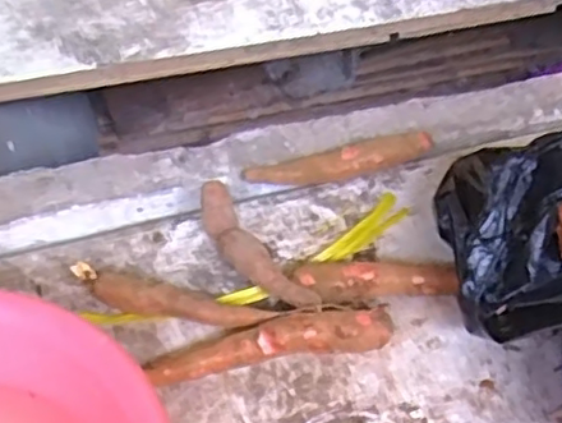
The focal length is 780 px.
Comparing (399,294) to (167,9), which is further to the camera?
(167,9)

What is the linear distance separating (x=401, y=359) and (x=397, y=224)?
0.16m

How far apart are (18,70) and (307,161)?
1.189ft

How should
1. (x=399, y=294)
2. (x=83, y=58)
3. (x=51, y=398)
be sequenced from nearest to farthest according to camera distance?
(x=51, y=398) < (x=399, y=294) < (x=83, y=58)

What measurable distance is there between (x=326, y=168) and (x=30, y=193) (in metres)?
0.32

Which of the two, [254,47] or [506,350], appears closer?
[506,350]

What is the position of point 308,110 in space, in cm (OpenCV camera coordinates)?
(6.5, -22.8, 182.7)

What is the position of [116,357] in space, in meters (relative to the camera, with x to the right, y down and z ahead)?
(-0.120, 0.107, 0.571)

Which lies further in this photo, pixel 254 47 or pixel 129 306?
pixel 254 47

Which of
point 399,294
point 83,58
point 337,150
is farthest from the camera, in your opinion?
point 83,58

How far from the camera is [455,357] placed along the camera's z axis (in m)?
0.67

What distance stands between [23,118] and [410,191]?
25.63 inches

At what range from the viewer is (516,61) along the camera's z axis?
186.2cm

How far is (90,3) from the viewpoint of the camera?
3.380ft

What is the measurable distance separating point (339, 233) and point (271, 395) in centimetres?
19.6

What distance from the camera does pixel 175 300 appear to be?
716 millimetres

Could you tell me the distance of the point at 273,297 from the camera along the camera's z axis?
0.72 metres

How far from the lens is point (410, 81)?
1.86 metres

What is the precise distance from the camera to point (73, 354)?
1.962ft

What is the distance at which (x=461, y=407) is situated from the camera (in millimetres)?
634

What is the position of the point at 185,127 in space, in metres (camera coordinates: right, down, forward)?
(-0.211, -0.185, 1.797)

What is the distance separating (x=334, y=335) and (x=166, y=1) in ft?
1.81

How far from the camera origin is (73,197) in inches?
33.42
